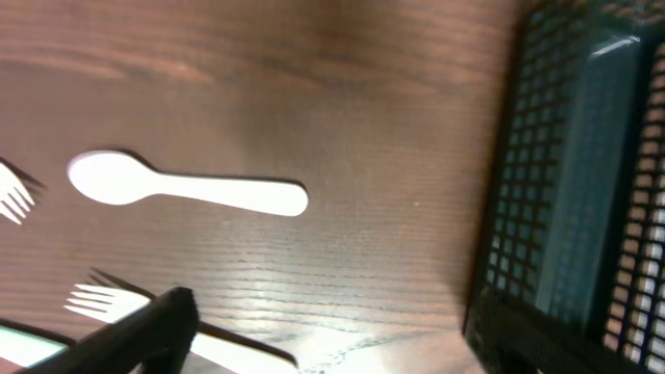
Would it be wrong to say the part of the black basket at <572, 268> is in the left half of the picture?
Yes

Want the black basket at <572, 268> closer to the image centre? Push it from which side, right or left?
Right

